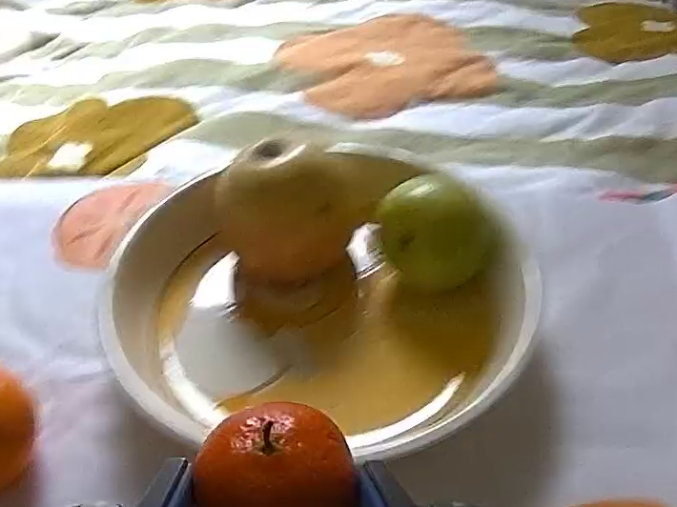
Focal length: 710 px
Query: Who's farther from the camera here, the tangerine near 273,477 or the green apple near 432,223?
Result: the green apple
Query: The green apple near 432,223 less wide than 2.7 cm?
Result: no
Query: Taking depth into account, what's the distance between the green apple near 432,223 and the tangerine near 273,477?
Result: 21.4 cm
